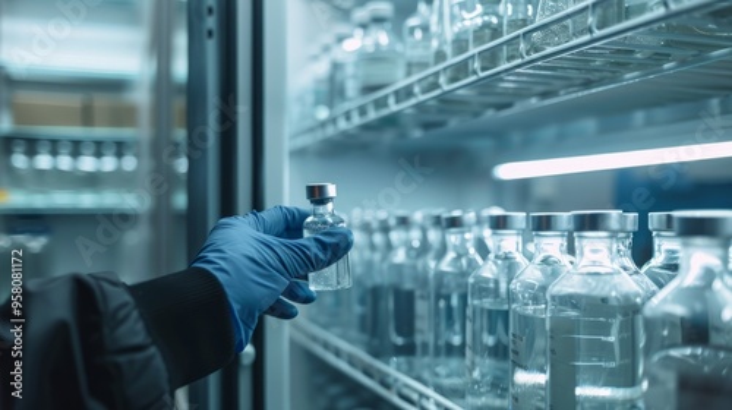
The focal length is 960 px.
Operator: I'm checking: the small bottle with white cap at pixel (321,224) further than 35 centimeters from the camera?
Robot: yes
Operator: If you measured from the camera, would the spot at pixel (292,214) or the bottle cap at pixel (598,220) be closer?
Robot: the bottle cap at pixel (598,220)
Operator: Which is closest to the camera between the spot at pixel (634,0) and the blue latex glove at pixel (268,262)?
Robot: the spot at pixel (634,0)
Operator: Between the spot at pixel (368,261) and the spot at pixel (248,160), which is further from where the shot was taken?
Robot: the spot at pixel (368,261)
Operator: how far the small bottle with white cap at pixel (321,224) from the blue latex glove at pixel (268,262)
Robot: approx. 7.5 centimeters
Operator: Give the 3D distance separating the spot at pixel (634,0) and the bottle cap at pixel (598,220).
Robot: approx. 14.2 centimeters
